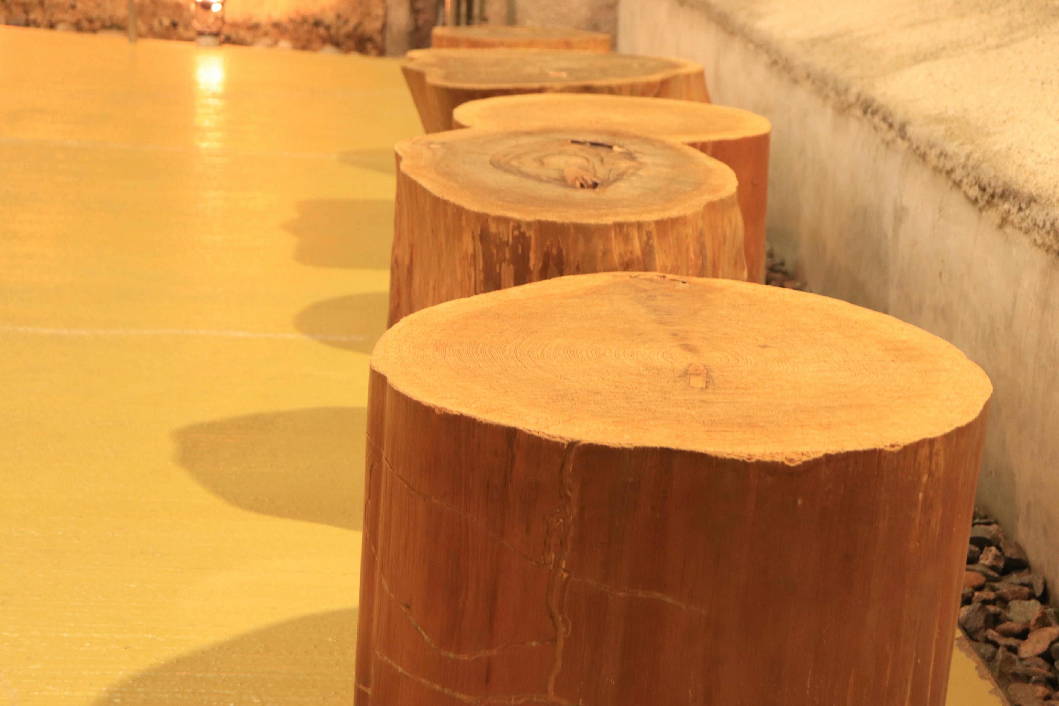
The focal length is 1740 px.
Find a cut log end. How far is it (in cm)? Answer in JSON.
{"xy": [686, 366], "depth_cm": 120.7}
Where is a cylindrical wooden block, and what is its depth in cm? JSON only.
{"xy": [555, 211], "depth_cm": 150.7}
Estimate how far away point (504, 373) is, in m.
1.185
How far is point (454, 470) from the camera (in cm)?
114.1
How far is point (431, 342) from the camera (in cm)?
122.4
